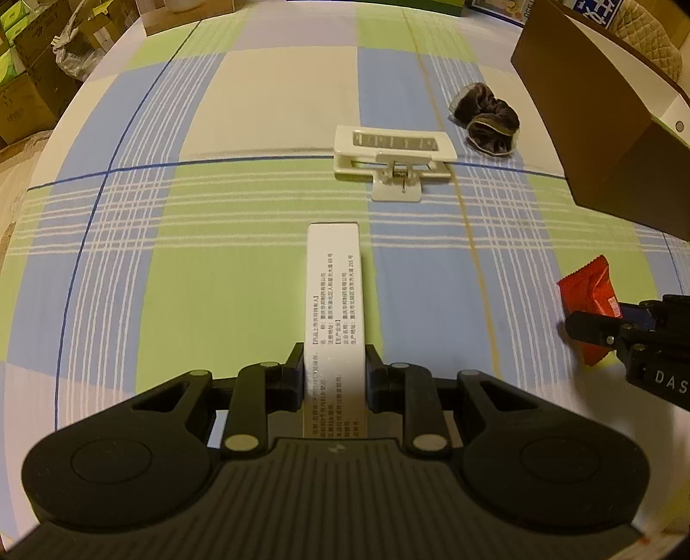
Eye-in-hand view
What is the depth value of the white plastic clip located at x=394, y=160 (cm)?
Estimated at 19.9 cm.
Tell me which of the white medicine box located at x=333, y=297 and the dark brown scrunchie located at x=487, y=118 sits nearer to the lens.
The white medicine box is closest.
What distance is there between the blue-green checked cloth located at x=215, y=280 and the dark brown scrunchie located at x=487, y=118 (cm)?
Approximately 23.5 cm.
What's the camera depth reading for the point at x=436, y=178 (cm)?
The depth is 22.7 cm.
